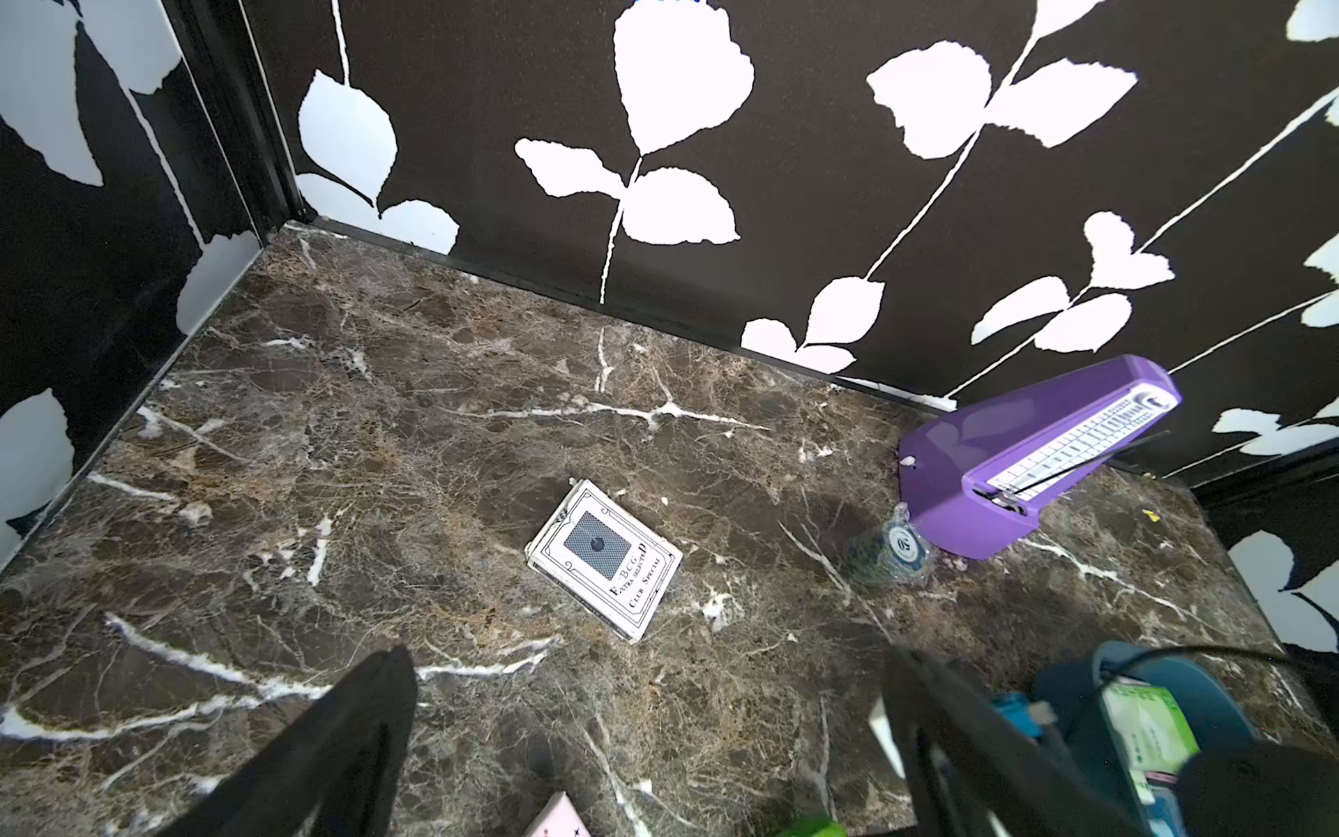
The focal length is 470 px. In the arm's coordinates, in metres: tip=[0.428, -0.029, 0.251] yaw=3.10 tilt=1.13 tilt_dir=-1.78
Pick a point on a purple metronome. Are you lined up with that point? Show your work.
Purple metronome: pixel (987, 463)
Where the gripper would land if lowered vertically: (528, 740)
Error right in the image ≈ 0.344 m
Error up in the image ≈ 0.180 m
Image right, in the arm's axes = (cos(yaw), sin(yaw)) = (cos(3.10), sin(3.10)) = (-0.999, 0.042)
Image up, in the arm's axes = (-sin(yaw), cos(yaw)) = (-0.042, -0.999)
Move = error right × image right + error up × image up = 0.344 × (-0.999, 0.042) + 0.180 × (-0.042, -0.999) = (-0.351, -0.165) m
Goal = tip + move = (0.428, -0.029) + (-0.351, -0.165) = (0.077, -0.194) m
Distance to move = √((-0.351)² + (-0.165)²) = 0.388 m
Lined up (within 0.02 m)? 0.388 ≥ 0.02, so no
